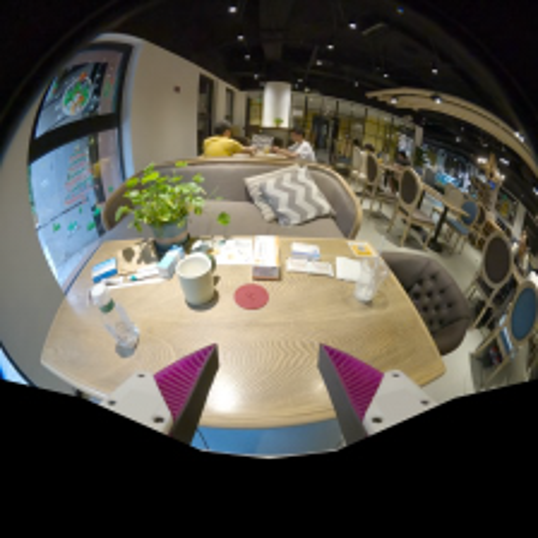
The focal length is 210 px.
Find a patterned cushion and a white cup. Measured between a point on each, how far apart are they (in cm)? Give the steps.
Patterned cushion: at (289, 198), depth ≈ 131.5 cm
White cup: at (198, 277), depth ≈ 44.5 cm
Gap in the image plane ≈ 55.7 cm
Depth gap = 131.5 − 44.5 = 87.0 cm
Total distance = √(gap in the image plane² + depth gap²) = √(55.7² + 87.0²) = 103.3 cm
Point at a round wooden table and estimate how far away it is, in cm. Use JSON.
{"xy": [265, 342], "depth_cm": 43.4}
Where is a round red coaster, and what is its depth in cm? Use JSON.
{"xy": [253, 299], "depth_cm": 53.2}
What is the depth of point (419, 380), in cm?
33.8
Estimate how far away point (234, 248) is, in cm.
70.5
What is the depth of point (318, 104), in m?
4.55
